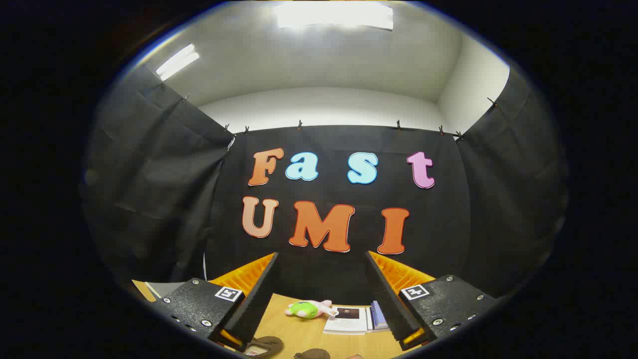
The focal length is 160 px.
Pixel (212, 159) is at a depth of 1.22 m.
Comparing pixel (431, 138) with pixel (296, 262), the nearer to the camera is pixel (296, 262).
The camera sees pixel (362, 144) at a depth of 1.13 m.
